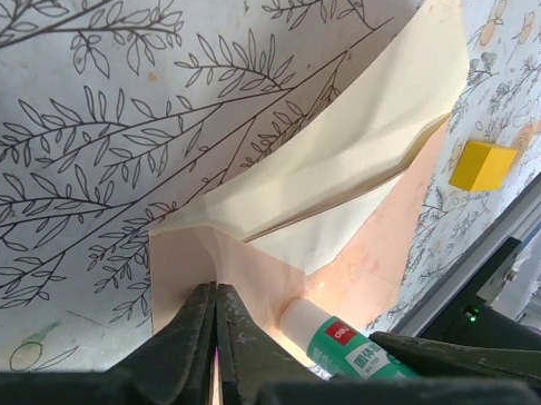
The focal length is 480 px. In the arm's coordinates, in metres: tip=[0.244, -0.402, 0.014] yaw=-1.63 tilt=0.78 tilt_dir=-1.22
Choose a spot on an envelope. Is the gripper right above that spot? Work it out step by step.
Envelope: at (297, 231)
Spot straight below the gripper: (206, 290)
Error right in the picture ≈ 0.041 m
Error up in the picture ≈ 0.005 m
Picture right, in the arm's axes = (cos(yaw), sin(yaw)) = (cos(-1.63), sin(-1.63)) = (-0.059, -0.998)
Picture up, in the arm's axes = (-sin(yaw), cos(yaw)) = (0.998, -0.059)
Move = error right · picture right + error up · picture up = 0.041 · (-0.059, -0.998) + 0.005 · (0.998, -0.059) = (0.003, -0.041) m
Target = tip + move = (0.244, -0.402) + (0.003, -0.041) = (0.247, -0.443) m
Length of the move = √(0.003² + (-0.041)²) = 0.041 m
Lined up (within 0.02 m)? 0.041 ≥ 0.02, so no
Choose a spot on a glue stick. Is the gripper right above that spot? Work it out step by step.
Glue stick: at (340, 348)
Spot straight below the gripper: (206, 290)
Error right in the picture ≈ 0.039 m
Error up in the picture ≈ -0.033 m
Picture right, in the arm's axes = (cos(yaw), sin(yaw)) = (cos(-1.63), sin(-1.63)) = (-0.059, -0.998)
Picture up, in the arm's axes = (-sin(yaw), cos(yaw)) = (0.998, -0.059)
Move = error right · picture right + error up · picture up = 0.039 · (-0.059, -0.998) + (-0.033) · (0.998, -0.059) = (-0.035, -0.037) m
Target = tip + move = (0.244, -0.402) + (-0.035, -0.037) = (0.209, -0.439) m
Length of the move = √((-0.035)² + (-0.037)²) = 0.051 m
Lined up (within 0.02 m)? 0.051 ≥ 0.02, so no
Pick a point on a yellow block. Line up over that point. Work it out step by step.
Yellow block: at (483, 163)
Spot straight below the gripper: (206, 290)
Error right in the picture ≈ 0.177 m
Error up in the picture ≈ -0.007 m, after correcting for the viewing angle (in raw pixels, the point is above the landing spot)
Picture right, in the arm's axes = (cos(yaw), sin(yaw)) = (cos(-1.63), sin(-1.63)) = (-0.059, -0.998)
Picture up, in the arm's axes = (-sin(yaw), cos(yaw)) = (0.998, -0.059)
Move = error right · picture right + error up · picture up = 0.177 · (-0.059, -0.998) + (-0.007) · (0.998, -0.059) = (-0.017, -0.176) m
Target = tip + move = (0.244, -0.402) + (-0.017, -0.176) = (0.227, -0.578) m
Length of the move = √((-0.017)² + (-0.176)²) = 0.177 m
Lined up before the move (within 0.02 m)? 0.177 ≥ 0.02, so no
